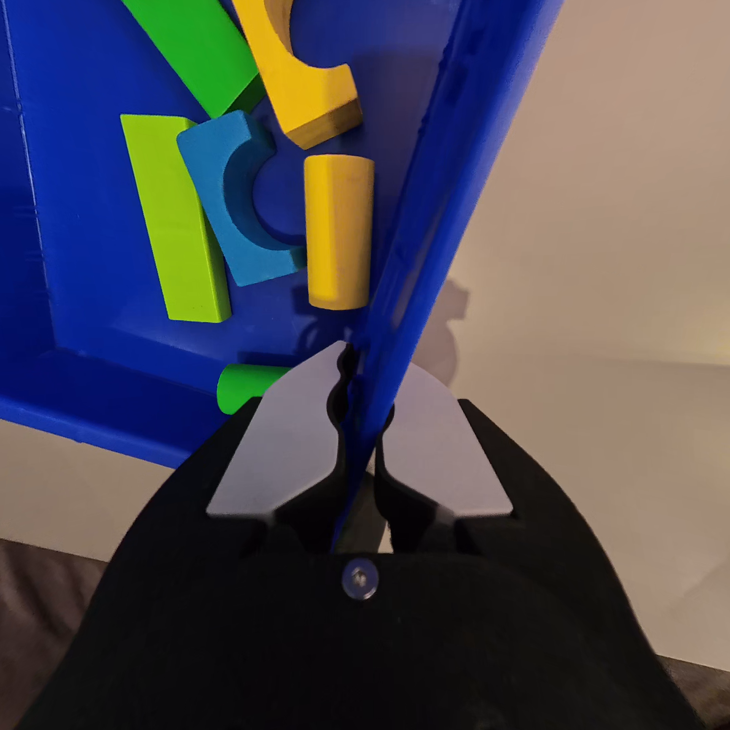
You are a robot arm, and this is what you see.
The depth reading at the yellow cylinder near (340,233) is 5 inches.
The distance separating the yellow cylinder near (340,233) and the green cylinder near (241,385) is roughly 4 inches.
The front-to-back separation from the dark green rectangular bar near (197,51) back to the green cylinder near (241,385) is 2 inches.
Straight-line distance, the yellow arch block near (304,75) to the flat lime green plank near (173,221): 3 inches.
